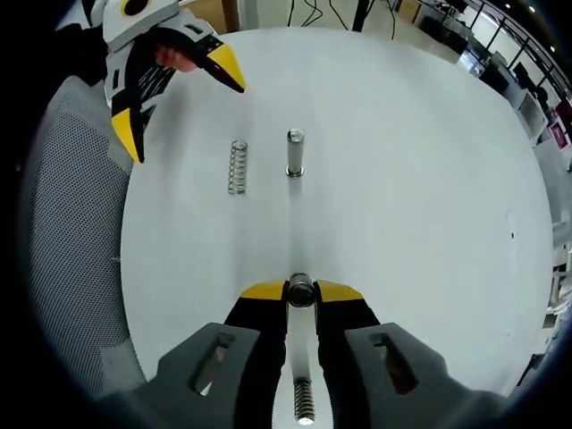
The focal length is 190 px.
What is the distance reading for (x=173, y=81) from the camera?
0.784ft

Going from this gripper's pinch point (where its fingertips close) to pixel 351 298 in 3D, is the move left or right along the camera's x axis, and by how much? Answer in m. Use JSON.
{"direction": "right", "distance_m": 0.025}

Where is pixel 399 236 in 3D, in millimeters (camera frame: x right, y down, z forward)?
(104, 29, 165)

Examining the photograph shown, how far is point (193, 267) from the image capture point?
0.485ft

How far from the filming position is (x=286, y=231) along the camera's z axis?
0.535ft

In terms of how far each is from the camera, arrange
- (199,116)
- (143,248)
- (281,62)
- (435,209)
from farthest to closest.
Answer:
(281,62), (199,116), (435,209), (143,248)

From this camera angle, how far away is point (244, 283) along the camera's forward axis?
146mm

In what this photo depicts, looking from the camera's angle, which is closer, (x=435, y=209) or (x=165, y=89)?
(x=435, y=209)

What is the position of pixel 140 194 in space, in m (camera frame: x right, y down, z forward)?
(-0.179, -0.015, 0.169)

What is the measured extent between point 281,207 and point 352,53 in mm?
338

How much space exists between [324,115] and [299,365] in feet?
0.867

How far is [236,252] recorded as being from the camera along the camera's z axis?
155 mm

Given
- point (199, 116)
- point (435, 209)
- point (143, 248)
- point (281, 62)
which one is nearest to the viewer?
point (143, 248)

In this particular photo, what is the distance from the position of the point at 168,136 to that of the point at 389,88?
33.7 centimetres

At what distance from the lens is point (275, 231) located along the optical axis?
0.534 ft

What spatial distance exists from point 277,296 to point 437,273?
175 millimetres

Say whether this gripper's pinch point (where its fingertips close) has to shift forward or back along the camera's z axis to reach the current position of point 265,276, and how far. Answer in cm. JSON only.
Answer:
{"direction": "forward", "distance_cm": 2.4}

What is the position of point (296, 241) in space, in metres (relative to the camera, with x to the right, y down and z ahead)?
(0.002, 0.029, 0.160)

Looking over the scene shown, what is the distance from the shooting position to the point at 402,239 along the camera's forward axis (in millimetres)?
163

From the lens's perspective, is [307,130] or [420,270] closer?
[420,270]

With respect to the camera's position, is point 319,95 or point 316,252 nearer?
point 316,252

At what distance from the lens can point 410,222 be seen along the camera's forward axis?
0.556ft

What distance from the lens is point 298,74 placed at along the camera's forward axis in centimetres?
23.5

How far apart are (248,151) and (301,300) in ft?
0.497

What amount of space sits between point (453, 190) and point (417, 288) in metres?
0.142

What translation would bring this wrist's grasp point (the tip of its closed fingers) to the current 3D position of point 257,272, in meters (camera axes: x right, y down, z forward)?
(-0.034, -0.008, 0.025)

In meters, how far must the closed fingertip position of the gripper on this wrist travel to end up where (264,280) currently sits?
0.036
